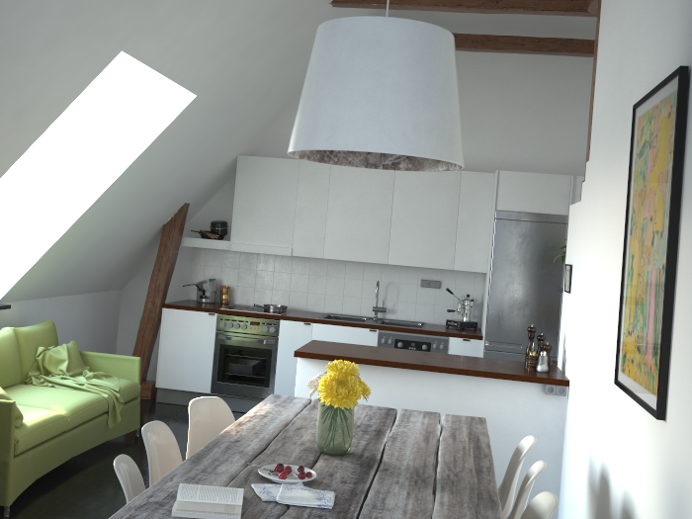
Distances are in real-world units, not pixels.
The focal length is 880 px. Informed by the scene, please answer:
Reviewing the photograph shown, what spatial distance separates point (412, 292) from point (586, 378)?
3.88 metres

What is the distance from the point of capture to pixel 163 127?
246 inches

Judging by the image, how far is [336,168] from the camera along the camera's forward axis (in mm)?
8135

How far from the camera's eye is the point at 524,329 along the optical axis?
7623 mm

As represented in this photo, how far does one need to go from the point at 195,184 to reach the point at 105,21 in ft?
11.7

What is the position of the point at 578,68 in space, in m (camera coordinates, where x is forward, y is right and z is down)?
(8.30, 2.20, -1.80)

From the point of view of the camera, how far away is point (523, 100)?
837 centimetres

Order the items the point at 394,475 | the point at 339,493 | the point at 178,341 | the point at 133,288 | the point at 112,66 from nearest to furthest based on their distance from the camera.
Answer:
the point at 339,493
the point at 394,475
the point at 112,66
the point at 178,341
the point at 133,288

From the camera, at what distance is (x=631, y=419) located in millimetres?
3507

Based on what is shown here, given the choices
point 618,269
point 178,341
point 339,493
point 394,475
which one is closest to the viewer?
point 339,493

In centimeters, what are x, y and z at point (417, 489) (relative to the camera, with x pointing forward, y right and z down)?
(311, 25, 80)

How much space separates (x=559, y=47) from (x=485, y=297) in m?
2.34

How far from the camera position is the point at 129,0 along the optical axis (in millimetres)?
4431

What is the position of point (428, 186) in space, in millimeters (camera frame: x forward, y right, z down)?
(8023, 753, -670)

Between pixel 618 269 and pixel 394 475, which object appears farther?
pixel 618 269

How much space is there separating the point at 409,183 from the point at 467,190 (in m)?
0.52

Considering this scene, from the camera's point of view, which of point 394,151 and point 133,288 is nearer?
point 394,151

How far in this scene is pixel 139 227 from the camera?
7.69 meters

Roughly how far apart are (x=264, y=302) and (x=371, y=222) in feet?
4.67

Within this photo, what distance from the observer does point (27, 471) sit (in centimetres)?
497

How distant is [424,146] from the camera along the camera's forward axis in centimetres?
316

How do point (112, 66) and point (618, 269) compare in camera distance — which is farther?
point (112, 66)

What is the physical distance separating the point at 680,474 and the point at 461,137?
1405 millimetres
